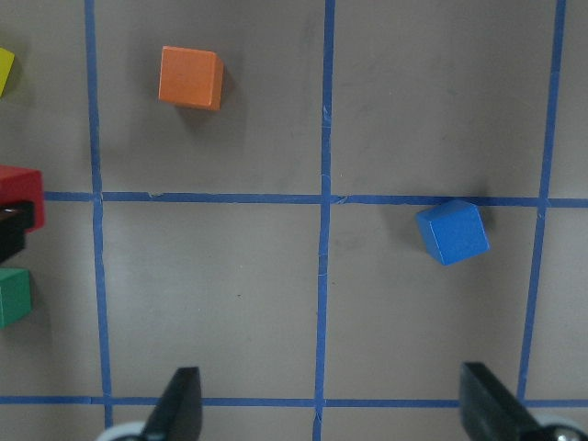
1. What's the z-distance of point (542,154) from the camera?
About 45.2 centimetres.
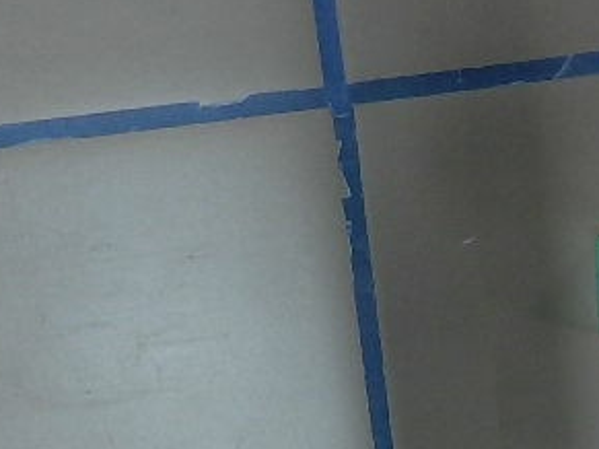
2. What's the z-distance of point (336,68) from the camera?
About 43.6 centimetres.
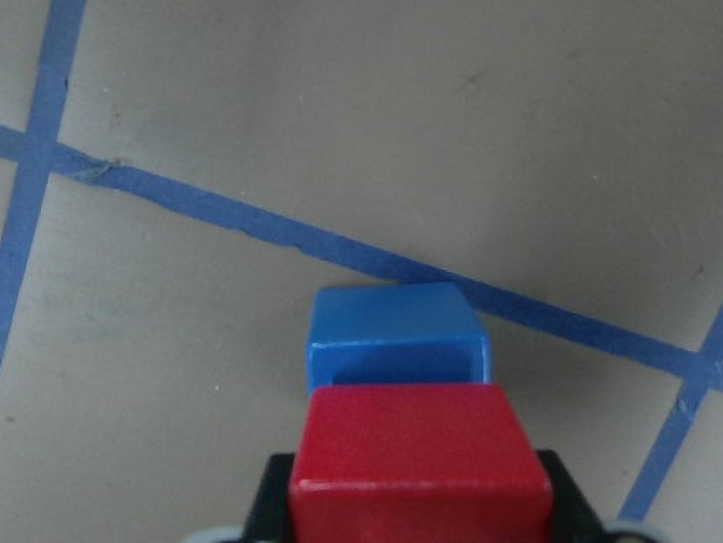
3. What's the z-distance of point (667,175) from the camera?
About 21.1 centimetres.
